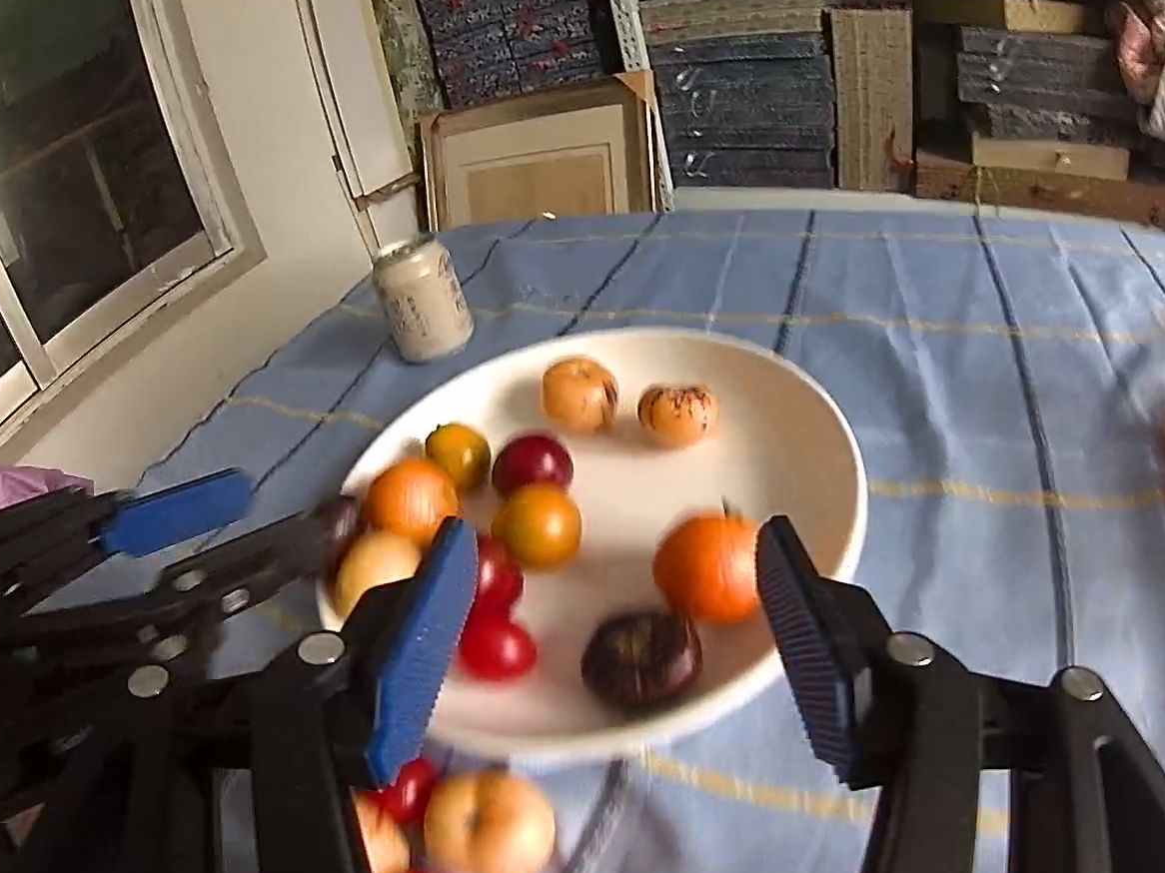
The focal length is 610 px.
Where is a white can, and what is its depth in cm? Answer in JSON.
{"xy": [415, 277], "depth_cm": 43.4}
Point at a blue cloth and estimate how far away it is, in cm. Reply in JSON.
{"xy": [981, 354], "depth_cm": 34.0}
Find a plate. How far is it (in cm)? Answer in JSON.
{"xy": [781, 452], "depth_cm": 29.2}
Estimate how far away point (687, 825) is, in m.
0.17
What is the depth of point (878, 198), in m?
1.17
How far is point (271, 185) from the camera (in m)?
1.22
